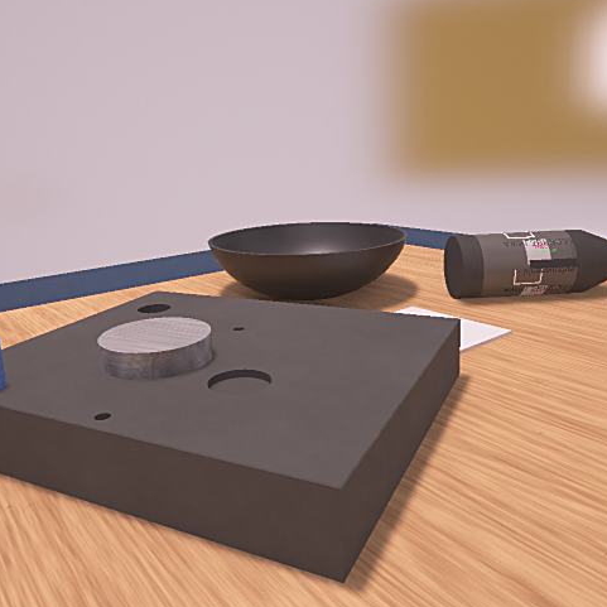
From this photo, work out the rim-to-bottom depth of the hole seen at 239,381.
0.4 cm
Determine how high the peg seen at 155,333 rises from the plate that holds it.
1.2 cm
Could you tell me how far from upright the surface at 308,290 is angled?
53°
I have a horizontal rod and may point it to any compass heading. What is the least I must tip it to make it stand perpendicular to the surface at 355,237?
28°
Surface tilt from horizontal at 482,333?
1°
